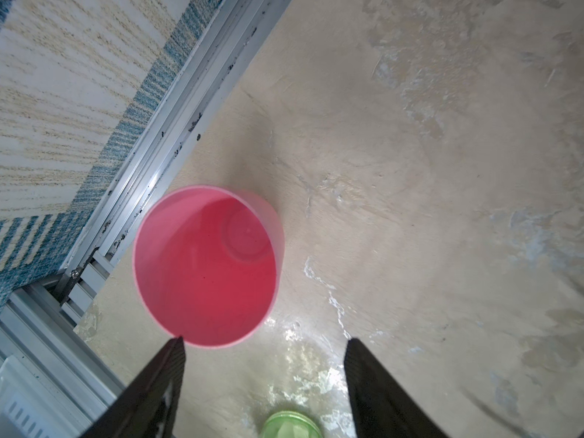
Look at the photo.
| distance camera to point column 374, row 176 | 8 inches. |
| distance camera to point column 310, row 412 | 9 inches. |
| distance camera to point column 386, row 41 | 8 inches. |
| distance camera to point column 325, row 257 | 9 inches. |
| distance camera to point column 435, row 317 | 9 inches. |
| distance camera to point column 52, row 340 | 10 inches. |
